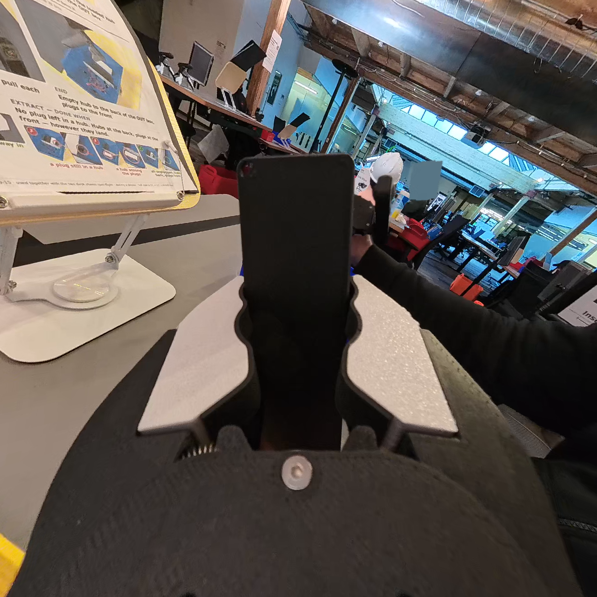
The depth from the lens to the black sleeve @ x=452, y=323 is 42.2 centimeters.
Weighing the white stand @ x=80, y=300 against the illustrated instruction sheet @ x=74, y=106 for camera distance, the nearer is the illustrated instruction sheet.
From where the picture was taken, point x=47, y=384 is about 27.2 centimeters away.
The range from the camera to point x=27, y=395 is 25.8 centimeters.
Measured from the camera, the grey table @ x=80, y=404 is 27.1 centimeters away.
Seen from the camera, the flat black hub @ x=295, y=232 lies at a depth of 9.8 centimeters.
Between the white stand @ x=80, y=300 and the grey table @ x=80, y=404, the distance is 15.6 centimeters.
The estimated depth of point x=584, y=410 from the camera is 32.6 centimeters.
